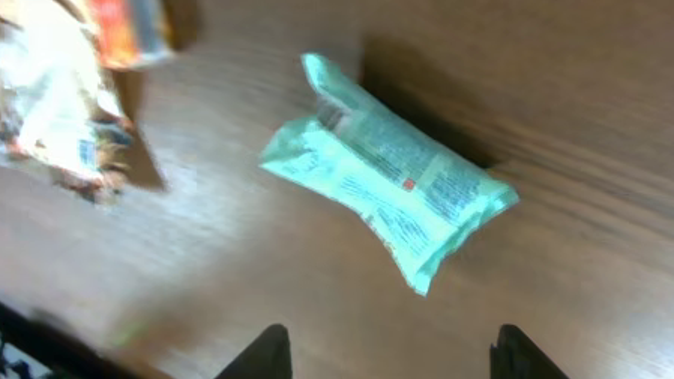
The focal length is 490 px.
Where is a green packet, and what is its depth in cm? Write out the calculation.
Location: (350, 152)
Opposite edges: (293, 120), (464, 239)
Span in pixels = √((464 − 293)² + (239 − 120)²) = 208 px
Actual span ≈ 11.1 cm
Depth = focal length × actual span / span in pixels = 490 × 11.1 / 208 = 26.1 cm
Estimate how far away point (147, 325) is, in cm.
43.0
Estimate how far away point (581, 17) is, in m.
0.22
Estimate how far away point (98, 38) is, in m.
0.31
